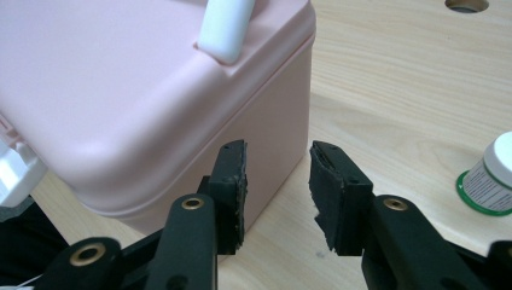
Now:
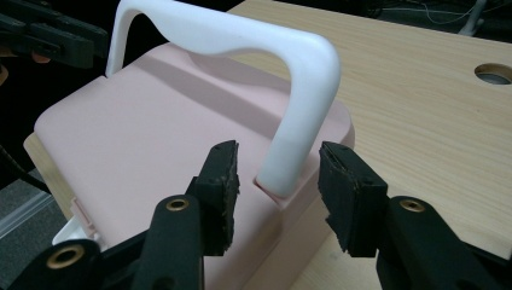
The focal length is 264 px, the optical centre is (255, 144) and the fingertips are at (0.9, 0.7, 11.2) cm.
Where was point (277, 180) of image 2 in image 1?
[220, 41]
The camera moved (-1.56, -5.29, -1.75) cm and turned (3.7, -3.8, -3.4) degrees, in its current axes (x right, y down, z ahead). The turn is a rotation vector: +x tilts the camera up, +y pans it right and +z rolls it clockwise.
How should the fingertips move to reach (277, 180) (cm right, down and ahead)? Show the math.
Same point in image 1: (220, 41)
Lens distortion: small
Without the rotation = (220, 41) rotated by (-3.7, 3.8, 3.4) degrees = (244, 59)
Disparity in y = 59 - 180 = -121 px
Pixels from centre = 59 - 144 = -85 px
Depth = (focal length * move down - pixels from centre * move ahead) / disparity = (264 * (-5.29) - (-85) * (-1.75)) / (-121) = (-1396.56 - 148.75) / (-121) = -1545.31 / (-121) = 12.8 cm
Right of the camera = (x - centre x) * depth / focal length = (277 - 255) * 12.8 / 264 = 1.1 cm
Down from the camera = (y - centre y) * depth / focal length = (180 - 144) * 12.8 / 264 = 1.7 cm
Offset = (right, down, depth) - fingertips = (1.1, 1.7, 12.8) - (0.9, 0.7, 11.2) = (0.2, 1.0, 1.6) cm
Between the fingers? maybe
